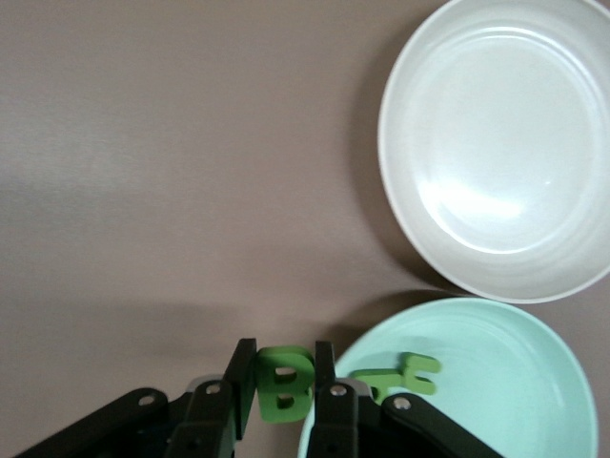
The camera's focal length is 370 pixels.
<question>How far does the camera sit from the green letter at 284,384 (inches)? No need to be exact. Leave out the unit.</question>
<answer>6</answer>
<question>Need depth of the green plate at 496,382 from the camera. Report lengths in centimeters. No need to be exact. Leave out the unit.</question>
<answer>25</answer>
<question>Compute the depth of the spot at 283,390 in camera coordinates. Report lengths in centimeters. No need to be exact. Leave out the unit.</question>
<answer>15</answer>
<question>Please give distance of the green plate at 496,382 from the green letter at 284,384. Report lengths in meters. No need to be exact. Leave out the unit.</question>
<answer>0.18</answer>
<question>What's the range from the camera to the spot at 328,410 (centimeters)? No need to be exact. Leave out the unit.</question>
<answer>11</answer>
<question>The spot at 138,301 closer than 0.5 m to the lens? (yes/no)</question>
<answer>Yes.</answer>
